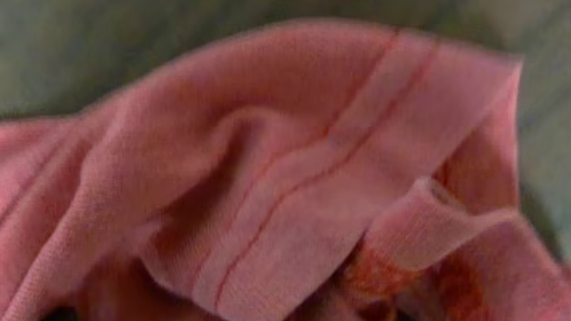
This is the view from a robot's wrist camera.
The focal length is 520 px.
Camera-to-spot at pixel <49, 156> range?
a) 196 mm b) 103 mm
b)
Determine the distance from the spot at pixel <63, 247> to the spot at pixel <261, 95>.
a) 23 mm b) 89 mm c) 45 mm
c)
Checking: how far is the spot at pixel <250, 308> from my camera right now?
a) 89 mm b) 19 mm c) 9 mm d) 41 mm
a)
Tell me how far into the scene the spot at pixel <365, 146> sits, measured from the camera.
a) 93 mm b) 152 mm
a)
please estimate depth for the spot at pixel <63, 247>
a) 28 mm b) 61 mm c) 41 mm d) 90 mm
d)
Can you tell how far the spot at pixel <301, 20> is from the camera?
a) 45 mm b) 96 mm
b)
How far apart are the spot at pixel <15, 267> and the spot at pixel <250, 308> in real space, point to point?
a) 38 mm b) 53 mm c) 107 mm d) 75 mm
b)
